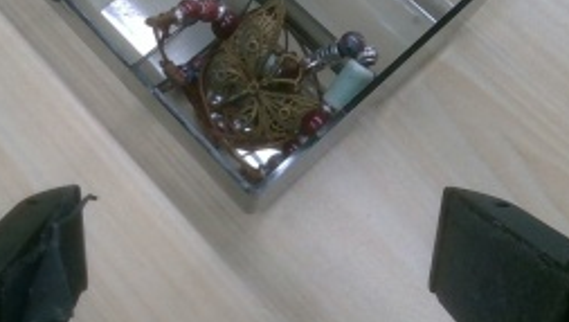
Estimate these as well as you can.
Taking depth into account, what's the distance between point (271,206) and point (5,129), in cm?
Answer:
10.4
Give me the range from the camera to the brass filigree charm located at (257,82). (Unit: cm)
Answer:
17.0
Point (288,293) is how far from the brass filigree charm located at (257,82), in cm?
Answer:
7.3
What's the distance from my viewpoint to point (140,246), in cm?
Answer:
16.6
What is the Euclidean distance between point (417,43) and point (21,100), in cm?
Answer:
14.2
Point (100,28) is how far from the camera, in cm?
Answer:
18.8
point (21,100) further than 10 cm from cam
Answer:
Yes.
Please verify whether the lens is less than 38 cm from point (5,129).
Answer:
Yes.
